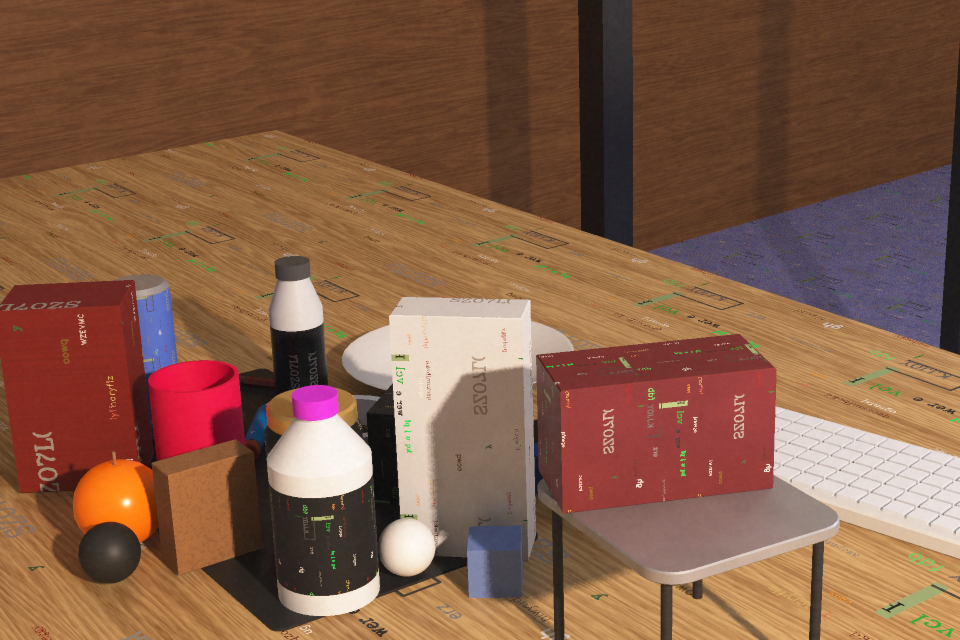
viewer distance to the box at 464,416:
42.7 inches
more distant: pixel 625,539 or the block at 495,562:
The block at 495,562
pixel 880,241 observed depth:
186.9 inches
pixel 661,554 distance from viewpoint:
35.0 inches
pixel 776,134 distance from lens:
195.7 inches
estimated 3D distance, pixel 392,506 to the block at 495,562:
6.4 inches
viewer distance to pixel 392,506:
47.4 inches
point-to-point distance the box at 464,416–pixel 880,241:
152.3 inches
